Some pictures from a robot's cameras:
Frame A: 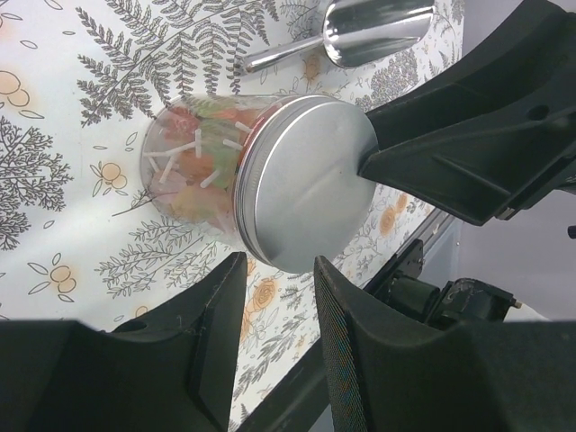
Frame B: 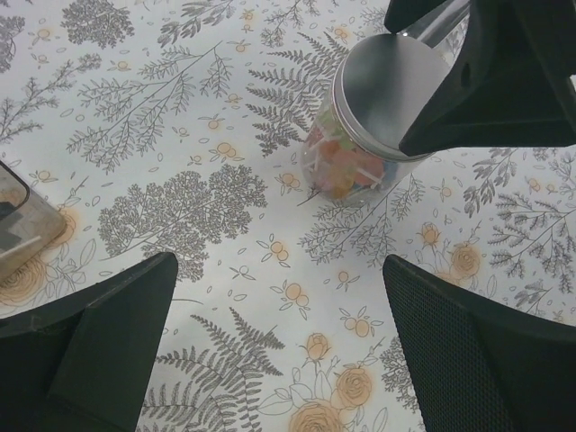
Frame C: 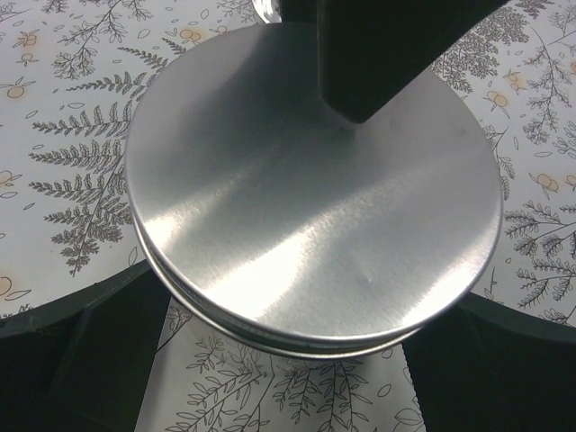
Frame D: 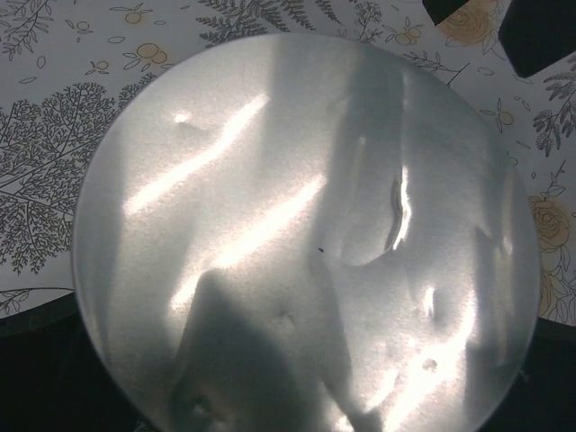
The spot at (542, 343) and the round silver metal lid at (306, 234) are 4.7 cm apart.
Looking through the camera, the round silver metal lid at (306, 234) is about 6.0 cm away.
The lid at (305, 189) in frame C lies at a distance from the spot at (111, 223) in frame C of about 12.8 cm.
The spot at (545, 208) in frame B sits 34.0 cm from the camera.
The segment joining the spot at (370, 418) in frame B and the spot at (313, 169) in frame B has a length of 19.1 cm.
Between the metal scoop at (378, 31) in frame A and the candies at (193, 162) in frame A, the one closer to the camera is the candies.
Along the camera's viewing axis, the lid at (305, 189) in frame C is 7.2 cm out.
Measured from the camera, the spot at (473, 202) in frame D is 6.5 cm away.
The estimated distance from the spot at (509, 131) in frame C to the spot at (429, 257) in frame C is 21.5 cm.
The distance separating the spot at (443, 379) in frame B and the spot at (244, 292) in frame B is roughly 18.4 cm.
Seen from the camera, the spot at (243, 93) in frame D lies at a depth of 6.9 cm.
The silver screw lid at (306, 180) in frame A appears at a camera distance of 15.5 cm.
